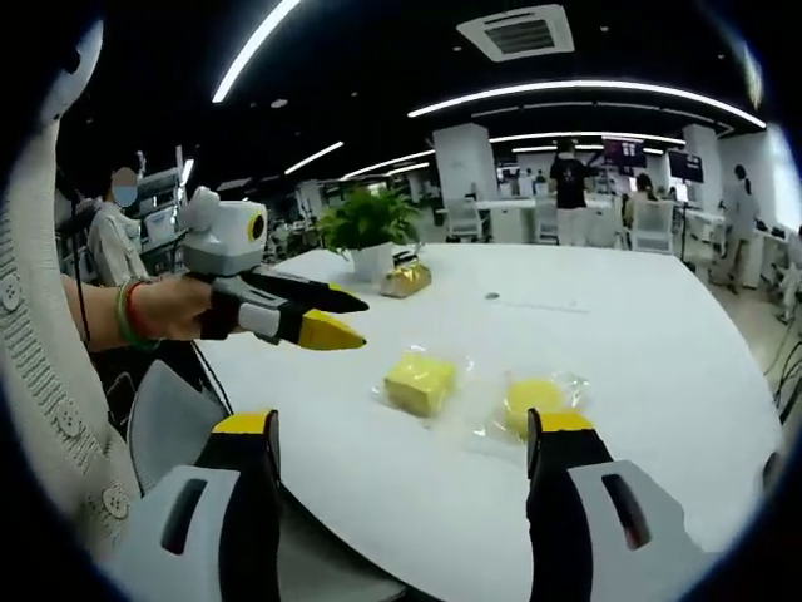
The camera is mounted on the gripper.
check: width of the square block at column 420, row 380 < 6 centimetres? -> no
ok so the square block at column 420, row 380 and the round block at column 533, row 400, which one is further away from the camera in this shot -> the square block
